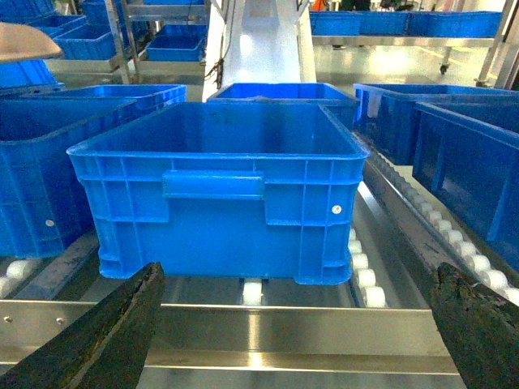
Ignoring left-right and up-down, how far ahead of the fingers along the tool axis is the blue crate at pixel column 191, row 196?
21.0 centimetres
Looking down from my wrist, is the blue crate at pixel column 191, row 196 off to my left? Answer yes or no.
yes
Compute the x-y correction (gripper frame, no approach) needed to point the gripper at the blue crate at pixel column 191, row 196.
8.5 centimetres left, 9.0 centimetres down
